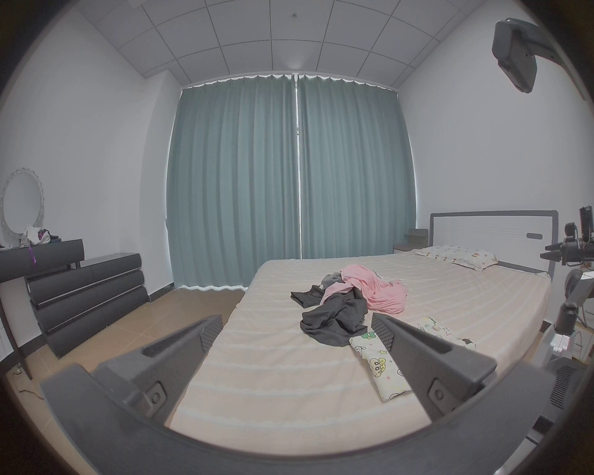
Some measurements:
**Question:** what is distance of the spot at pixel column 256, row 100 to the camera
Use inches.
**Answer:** 64.8 in

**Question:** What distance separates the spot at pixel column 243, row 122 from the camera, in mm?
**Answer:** 1676 mm

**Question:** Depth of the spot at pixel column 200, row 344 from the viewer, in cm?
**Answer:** 6.4 cm

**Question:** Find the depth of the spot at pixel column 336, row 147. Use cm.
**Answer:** 177.9 cm

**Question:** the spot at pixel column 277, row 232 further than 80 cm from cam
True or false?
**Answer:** true

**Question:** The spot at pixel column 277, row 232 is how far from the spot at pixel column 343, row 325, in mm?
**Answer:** 1441 mm

